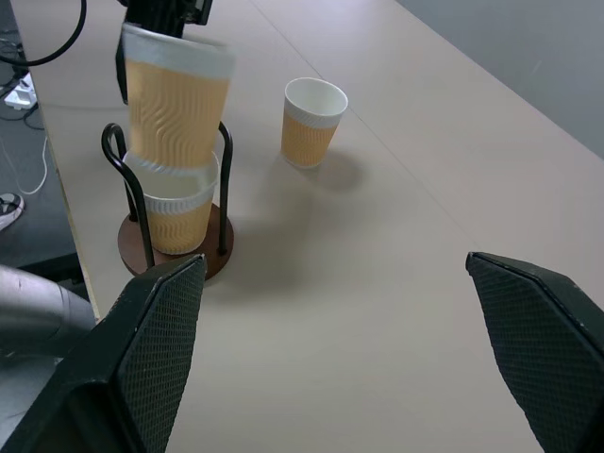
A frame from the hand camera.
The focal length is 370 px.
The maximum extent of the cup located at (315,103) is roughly 102 millimetres.
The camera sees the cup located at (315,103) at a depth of 443 millimetres.
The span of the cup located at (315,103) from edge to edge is 60 millimetres.
